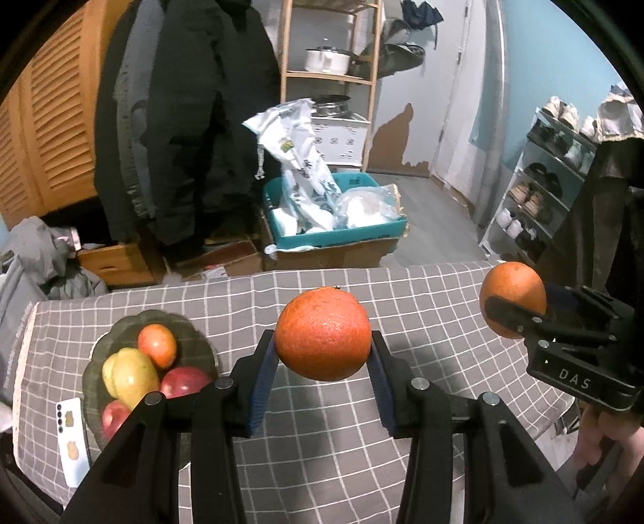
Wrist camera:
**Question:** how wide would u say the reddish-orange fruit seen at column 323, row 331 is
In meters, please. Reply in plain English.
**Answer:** Measured across, the reddish-orange fruit seen at column 323, row 331 comes to 0.041 m.

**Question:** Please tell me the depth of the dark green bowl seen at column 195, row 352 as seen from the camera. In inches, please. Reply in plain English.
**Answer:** From the viewpoint of this photo, the dark green bowl seen at column 195, row 352 is 12.6 in away.

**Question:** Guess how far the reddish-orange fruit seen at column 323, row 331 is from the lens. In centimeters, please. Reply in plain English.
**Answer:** From the lens, the reddish-orange fruit seen at column 323, row 331 is about 9.7 cm away.

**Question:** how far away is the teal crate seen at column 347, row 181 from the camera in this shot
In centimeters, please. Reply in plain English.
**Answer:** From the viewpoint of this photo, the teal crate seen at column 347, row 181 is 78.0 cm away.

